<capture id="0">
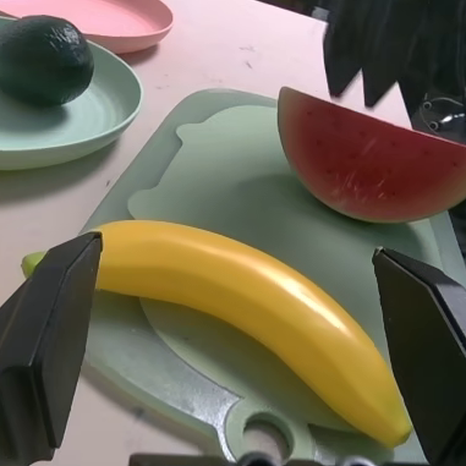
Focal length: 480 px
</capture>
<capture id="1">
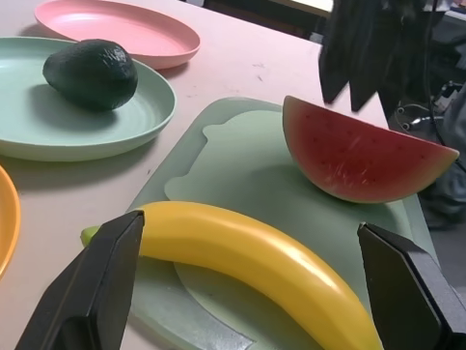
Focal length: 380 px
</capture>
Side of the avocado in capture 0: left.
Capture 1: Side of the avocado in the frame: left.
